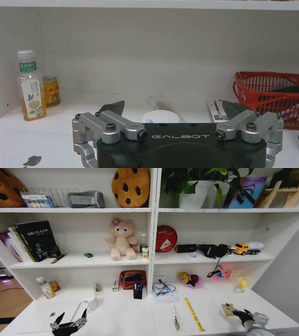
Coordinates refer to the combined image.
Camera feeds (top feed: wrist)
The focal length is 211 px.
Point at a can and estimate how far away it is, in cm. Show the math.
Location: (51, 90)
Edge pixels: (50, 76), (53, 105)
Apparent size = sqrt((53 - 50)**2 + (105 - 76)**2) = 29 px
Actual size ~ 9.6 cm
Distance from the camera = focal length * actual size / apparent size = 211 * 9.6 / 29 = 69.8 cm
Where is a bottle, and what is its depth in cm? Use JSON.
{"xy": [30, 92], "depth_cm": 59.2}
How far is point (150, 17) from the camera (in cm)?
71.6
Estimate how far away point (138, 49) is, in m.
0.750
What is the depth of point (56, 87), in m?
0.694
